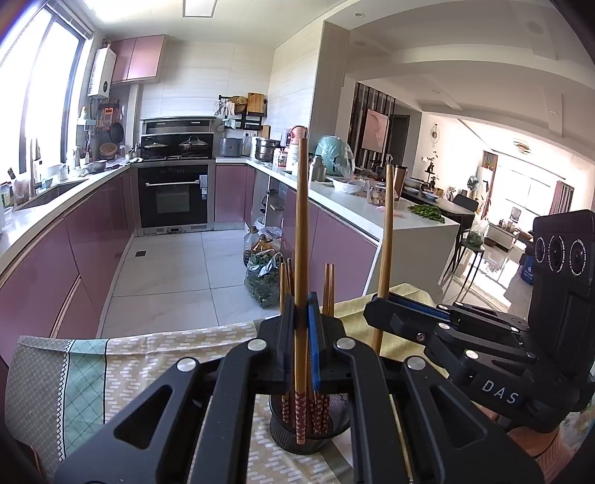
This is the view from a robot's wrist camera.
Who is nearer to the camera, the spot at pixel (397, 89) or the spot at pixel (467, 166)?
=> spot at pixel (397, 89)
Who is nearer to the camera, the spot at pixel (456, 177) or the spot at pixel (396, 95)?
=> spot at pixel (396, 95)
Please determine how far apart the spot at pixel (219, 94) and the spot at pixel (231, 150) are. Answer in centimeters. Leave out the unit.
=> 83
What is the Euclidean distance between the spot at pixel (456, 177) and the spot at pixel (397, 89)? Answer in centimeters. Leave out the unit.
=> 291
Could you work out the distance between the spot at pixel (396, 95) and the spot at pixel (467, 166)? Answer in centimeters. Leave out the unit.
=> 327
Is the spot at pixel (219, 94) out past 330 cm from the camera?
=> No.
